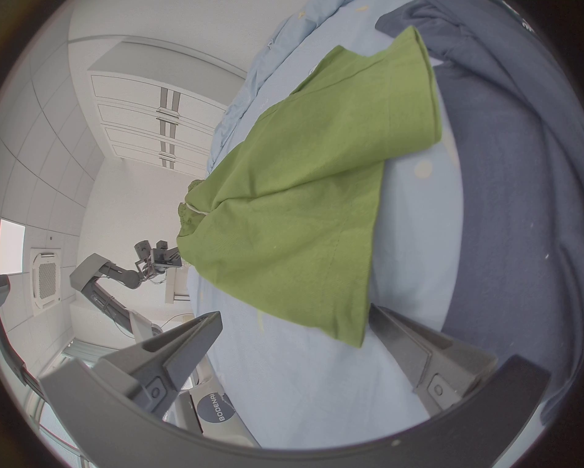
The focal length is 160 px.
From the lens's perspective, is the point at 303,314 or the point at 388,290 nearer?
the point at 388,290

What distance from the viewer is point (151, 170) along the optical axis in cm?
214.3

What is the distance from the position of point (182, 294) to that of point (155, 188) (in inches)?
86.79

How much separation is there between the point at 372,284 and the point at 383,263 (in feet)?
0.041

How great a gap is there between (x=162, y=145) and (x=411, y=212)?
239.1 cm

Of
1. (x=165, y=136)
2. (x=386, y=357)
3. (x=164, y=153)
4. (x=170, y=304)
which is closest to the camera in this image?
(x=386, y=357)

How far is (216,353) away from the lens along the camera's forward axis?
27.0 cm

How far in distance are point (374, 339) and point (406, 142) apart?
106 mm

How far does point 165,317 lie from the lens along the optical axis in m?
2.517

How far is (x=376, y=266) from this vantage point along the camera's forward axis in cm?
7.9

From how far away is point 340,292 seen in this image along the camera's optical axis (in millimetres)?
83

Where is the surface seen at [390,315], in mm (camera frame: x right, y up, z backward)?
(47, -38, -63)

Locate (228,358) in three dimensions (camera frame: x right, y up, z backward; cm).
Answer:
(-10.8, -21.3, -21.6)

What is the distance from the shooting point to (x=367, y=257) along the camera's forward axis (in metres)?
0.077

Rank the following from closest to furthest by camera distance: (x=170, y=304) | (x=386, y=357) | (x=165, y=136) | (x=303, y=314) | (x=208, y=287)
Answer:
1. (x=386, y=357)
2. (x=303, y=314)
3. (x=208, y=287)
4. (x=165, y=136)
5. (x=170, y=304)

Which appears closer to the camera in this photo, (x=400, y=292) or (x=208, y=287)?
(x=400, y=292)

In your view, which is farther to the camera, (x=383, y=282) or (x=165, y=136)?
(x=165, y=136)

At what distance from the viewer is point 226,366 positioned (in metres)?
0.220

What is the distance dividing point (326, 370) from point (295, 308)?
0.159 ft

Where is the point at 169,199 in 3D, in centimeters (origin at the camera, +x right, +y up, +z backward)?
(-240.9, 69.2, -262.5)

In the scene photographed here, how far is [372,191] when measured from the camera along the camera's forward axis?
84mm

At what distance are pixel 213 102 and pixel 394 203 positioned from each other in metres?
1.579

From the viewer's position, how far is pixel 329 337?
9.1 cm
